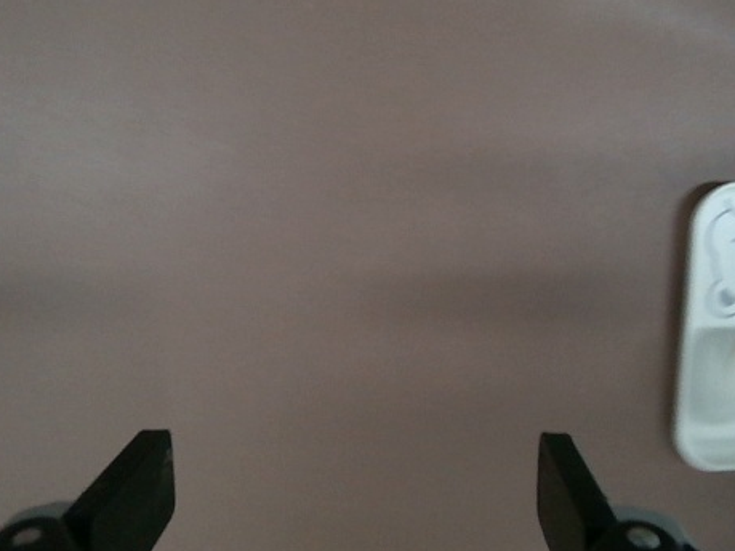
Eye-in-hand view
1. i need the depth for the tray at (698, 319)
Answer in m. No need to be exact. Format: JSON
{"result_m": 0.47}
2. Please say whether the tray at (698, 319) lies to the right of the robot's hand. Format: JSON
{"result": true}
